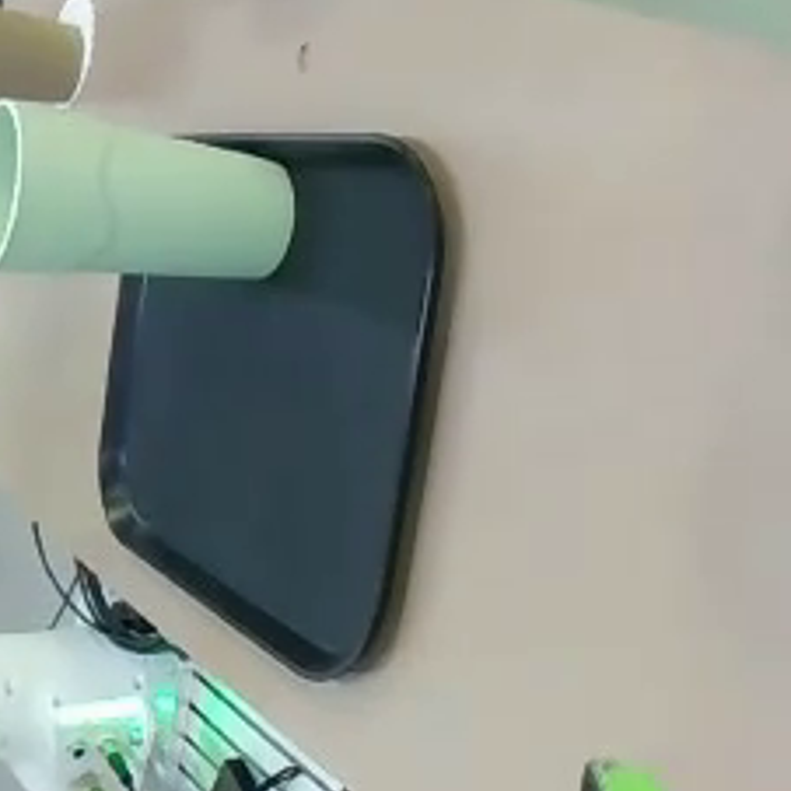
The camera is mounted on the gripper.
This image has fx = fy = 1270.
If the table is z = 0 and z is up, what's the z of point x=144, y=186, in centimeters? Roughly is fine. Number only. 9
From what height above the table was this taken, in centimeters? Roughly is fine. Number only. 35
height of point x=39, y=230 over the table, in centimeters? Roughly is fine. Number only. 14
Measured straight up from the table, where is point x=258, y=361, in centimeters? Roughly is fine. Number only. 0
